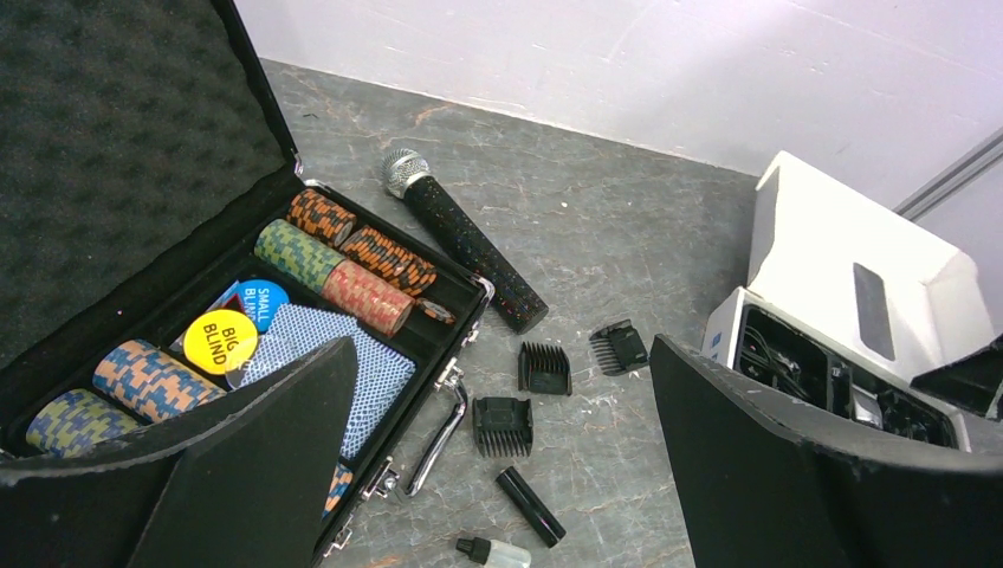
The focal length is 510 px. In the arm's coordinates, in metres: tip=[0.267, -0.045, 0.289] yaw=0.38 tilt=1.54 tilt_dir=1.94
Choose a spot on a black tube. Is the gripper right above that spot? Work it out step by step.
Black tube: at (541, 520)
Going straight down, the gripper lands at: (391, 544)
Gap right in the image ~ 0.109 m
Gap up in the image ~ 0.020 m
Image right, in the arm's axes = (cos(yaw), sin(yaw)) = (cos(0.38), sin(0.38)) = (0.929, 0.371)
Image up, in the arm's axes = (-sin(yaw), cos(yaw)) = (-0.371, 0.929)
Move = gap right * image right + gap up * image up = 0.109 * (0.929, 0.371) + 0.020 * (-0.371, 0.929) = (0.094, 0.059) m
Target = tip + move = (0.267, -0.045) + (0.094, 0.059) = (0.361, 0.014) m
Length of the move = sqrt(0.094**2 + 0.059**2) = 0.111 m
Lined up (within 0.02 m)? 0.111 >= 0.02, so no
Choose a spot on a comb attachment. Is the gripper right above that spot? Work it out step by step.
Comb attachment: at (503, 414)
Going straight down, the gripper lands at: (391, 544)
Gap right in the image ~ 0.078 m
Gap up in the image ~ 0.101 m
Image right, in the arm's axes = (cos(yaw), sin(yaw)) = (cos(0.38), sin(0.38)) = (0.929, 0.371)
Image up, in the arm's axes = (-sin(yaw), cos(yaw)) = (-0.371, 0.929)
Move = gap right * image right + gap up * image up = 0.078 * (0.929, 0.371) + 0.101 * (-0.371, 0.929) = (0.035, 0.123) m
Target = tip + move = (0.267, -0.045) + (0.035, 0.123) = (0.302, 0.078) m
Length of the move = sqrt(0.035**2 + 0.123**2) = 0.128 m
Lined up (within 0.02 m)? 0.128 >= 0.02, so no
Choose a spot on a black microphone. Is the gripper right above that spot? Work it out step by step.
Black microphone: at (412, 186)
Going straight down, the gripper lands at: (391, 544)
Gap right in the image ~ -0.026 m (measured in the arm's xy plane; from this camera angle, the point appears right of the landing spot)
Gap up in the image ~ 0.317 m
Image right, in the arm's axes = (cos(yaw), sin(yaw)) = (cos(0.38), sin(0.38)) = (0.929, 0.371)
Image up, in the arm's axes = (-sin(yaw), cos(yaw)) = (-0.371, 0.929)
Move = gap right * image right + gap up * image up = -0.026 * (0.929, 0.371) + 0.317 * (-0.371, 0.929) = (-0.142, 0.285) m
Target = tip + move = (0.267, -0.045) + (-0.142, 0.285) = (0.125, 0.240) m
Length of the move = sqrt((-0.142)**2 + 0.285**2) = 0.318 m
Lined up (within 0.02 m)? 0.318 >= 0.02, so no
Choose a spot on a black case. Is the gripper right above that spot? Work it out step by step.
Black case: at (151, 172)
Going straight down, the gripper lands at: (391, 544)
Gap right in the image ~ -0.212 m
Gap up in the image ~ 0.214 m
Image right, in the arm's axes = (cos(yaw), sin(yaw)) = (cos(0.38), sin(0.38)) = (0.929, 0.371)
Image up, in the arm's axes = (-sin(yaw), cos(yaw)) = (-0.371, 0.929)
Move = gap right * image right + gap up * image up = -0.212 * (0.929, 0.371) + 0.214 * (-0.371, 0.929) = (-0.276, 0.120) m
Target = tip + move = (0.267, -0.045) + (-0.276, 0.120) = (-0.009, 0.075) m
Length of the move = sqrt((-0.276)**2 + 0.120**2) = 0.301 m
Lined up (within 0.02 m)? 0.301 >= 0.02, so no
